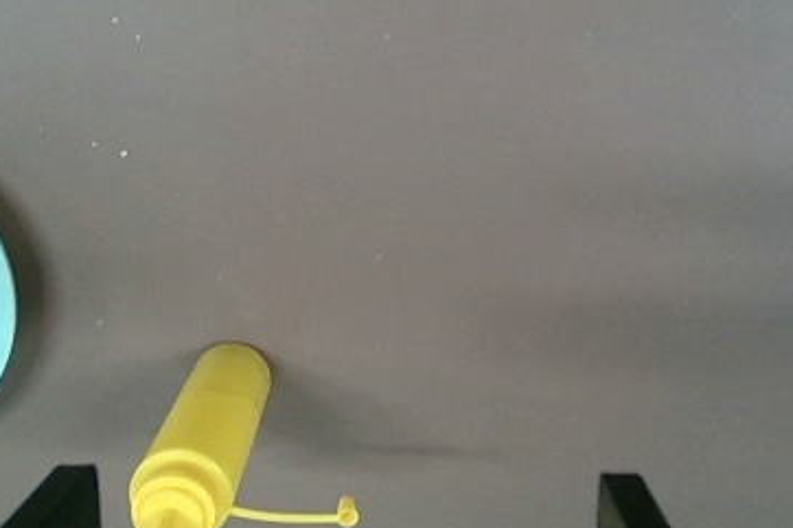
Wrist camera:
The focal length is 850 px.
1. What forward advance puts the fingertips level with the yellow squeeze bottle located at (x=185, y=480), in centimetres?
The yellow squeeze bottle located at (x=185, y=480): 21.1 cm.
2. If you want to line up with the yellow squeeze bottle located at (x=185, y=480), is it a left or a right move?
For the yellow squeeze bottle located at (x=185, y=480), it's left.
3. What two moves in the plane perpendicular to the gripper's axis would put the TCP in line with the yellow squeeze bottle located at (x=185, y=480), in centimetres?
The sideways and vertical offset from the gripper's axis to the yellow squeeze bottle located at (x=185, y=480) is 9.1 cm to the left and 10.2 cm down.
